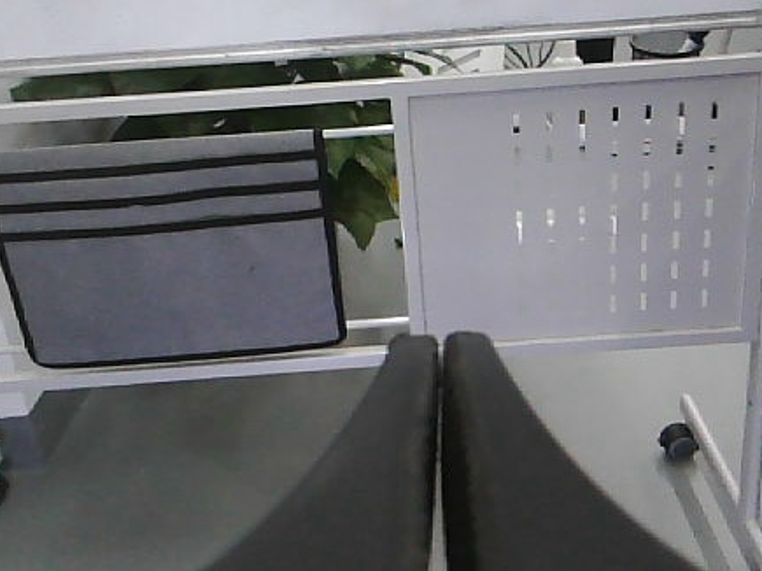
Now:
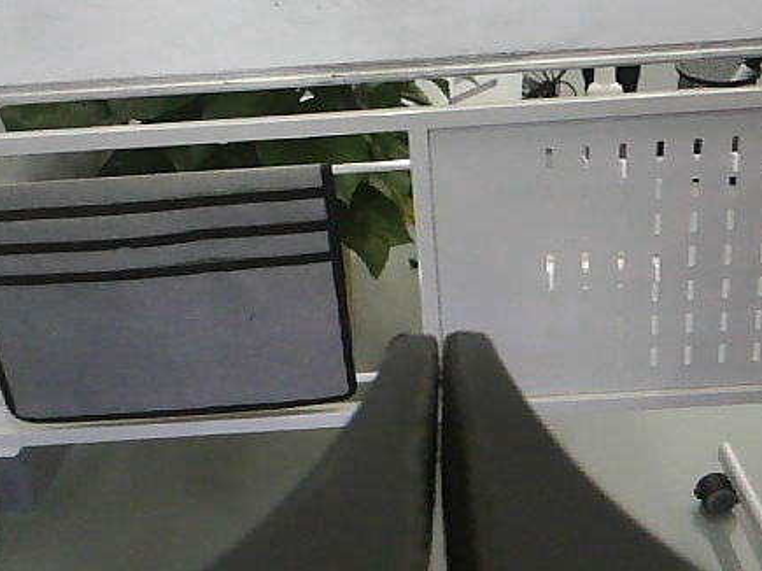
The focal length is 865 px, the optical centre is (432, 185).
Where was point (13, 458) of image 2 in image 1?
[24, 416]
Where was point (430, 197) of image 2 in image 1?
[411, 159]
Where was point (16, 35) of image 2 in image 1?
[40, 13]
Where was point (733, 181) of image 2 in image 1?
[680, 143]
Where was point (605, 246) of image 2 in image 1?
[568, 203]
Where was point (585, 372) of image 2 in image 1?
[552, 318]
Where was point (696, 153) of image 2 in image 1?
[647, 118]
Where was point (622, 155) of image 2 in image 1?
[581, 120]
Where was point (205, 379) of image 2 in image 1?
[209, 326]
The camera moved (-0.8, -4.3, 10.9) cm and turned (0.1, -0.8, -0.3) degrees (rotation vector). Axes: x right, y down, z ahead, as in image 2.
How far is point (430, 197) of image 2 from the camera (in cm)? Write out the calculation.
Same point in image 1: (411, 159)
Lens distortion: small
Without the rotation = (411, 159) rotated by (-0.1, 0.8, 0.3) degrees = (423, 160)
Disparity in y = 160 − 197 = -37 px
Pixels from centre = 160 − 185 = -25 px
Depth = (focal length × move down − pixels from centre × move ahead) ÷ disparity = (865 × (-4.3) − (-25) × 10.9) ÷ (-37) = (-3719.5 − (-272.5)) ÷ (-37) = -3447 ÷ (-37) = 93.2 cm
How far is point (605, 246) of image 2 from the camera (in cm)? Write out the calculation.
Same point in image 1: (568, 203)
Lens distortion: small
Without the rotation = (568, 203) rotated by (-0.1, 0.8, 0.3) degrees = (580, 205)
Disparity in y = 205 − 246 = -41 px
Pixels from centre = 205 − 185 = 20 px
Depth = (focal length × move down − pixels from centre × move ahead) ÷ disparity = (865 × (-4.3) − 20 × 10.9) ÷ (-41) = (-3719.5 − 218) ÷ (-41) = -3937.5 ÷ (-41) = 96.0 cm
